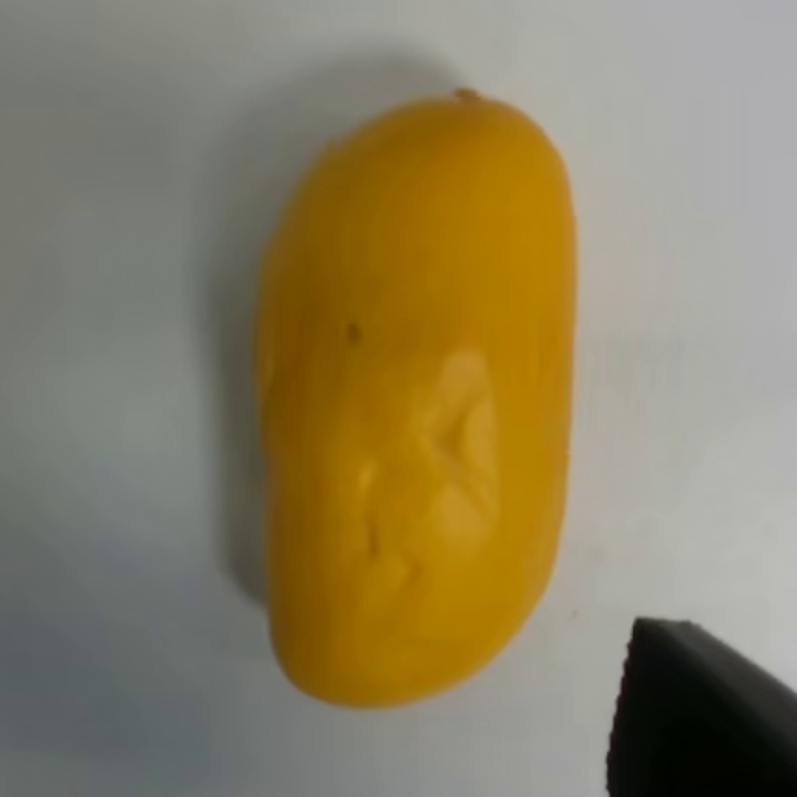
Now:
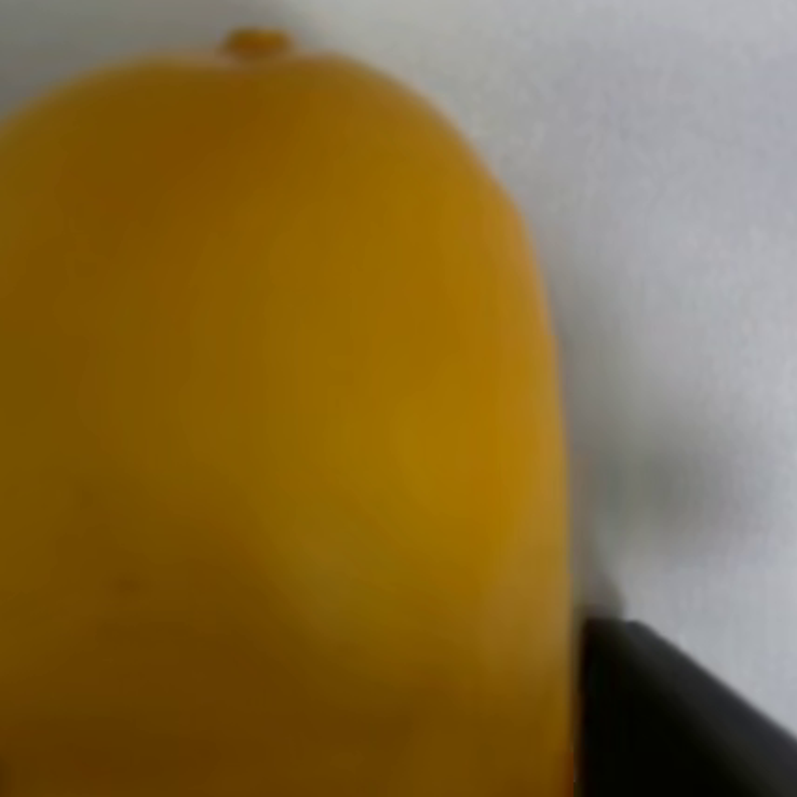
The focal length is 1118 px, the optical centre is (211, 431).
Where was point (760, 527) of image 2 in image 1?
[711, 355]
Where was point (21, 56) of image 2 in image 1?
[357, 101]
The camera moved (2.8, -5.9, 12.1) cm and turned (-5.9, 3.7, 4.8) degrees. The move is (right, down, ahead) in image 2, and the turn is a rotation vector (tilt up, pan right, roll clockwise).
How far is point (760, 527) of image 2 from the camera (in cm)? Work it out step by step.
Match in image 1: (711, 355)
Lens distortion: small
Without the rotation = (711, 355) rotated by (5.9, -3.7, -4.8) degrees = (620, 203)
Parallax in y = 203 - 527 = -324 px
Pixels from centre = 203 - 431 = -228 px
Depth = (focal length · move down - pixels from centre · move ahead) / parallax = (1118 · (-5.9) - (-228) · 12.1) / (-324) = (-6596.2 - (-2758.8)) / (-324) = -3837.4 / (-324) = 11.8 cm
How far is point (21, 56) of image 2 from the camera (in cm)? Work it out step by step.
Match in image 1: (357, 101)
Lens distortion: small
Without the rotation = (357, 101) rotated by (5.9, -3.7, -4.8) degrees = (254, -35)
Parallax in x = 254 - 21 = 233 px
Pixels from centre = 254 - 211 = 43 px
Depth = (focal length · move right - pixels from centre · move ahead) / parallax = (1118 · 2.8 - 43 · 12.1) / 233 = (3130.4 - 520.3) / 233 = 2610.1 / 233 = 11.2 cm
